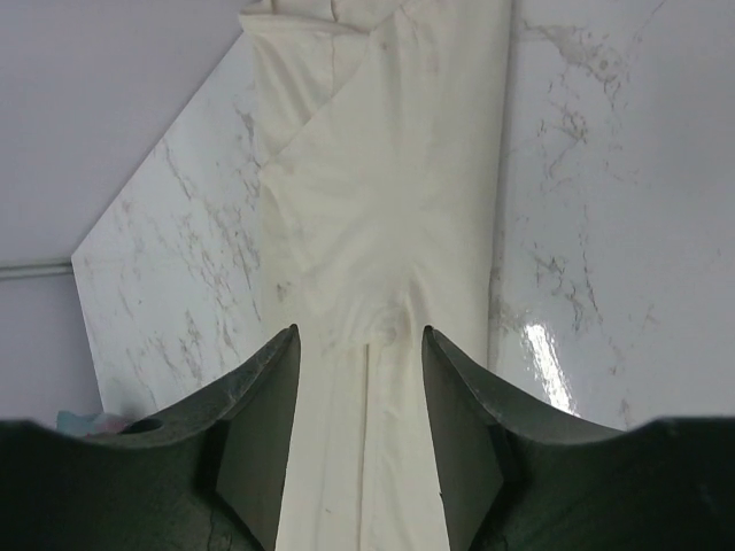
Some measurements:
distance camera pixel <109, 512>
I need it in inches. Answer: 1.8 in
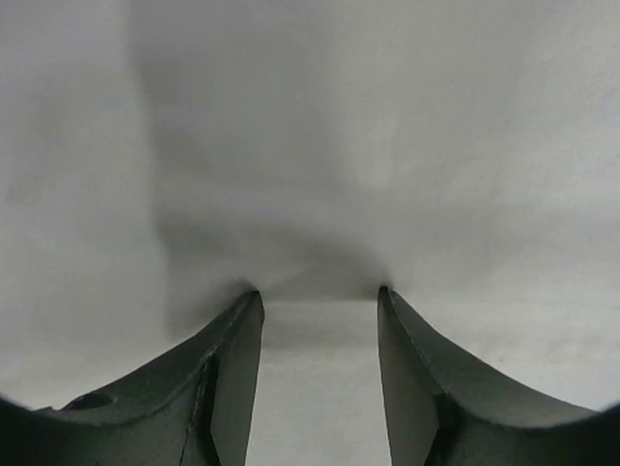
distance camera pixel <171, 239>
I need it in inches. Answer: 5.5 in
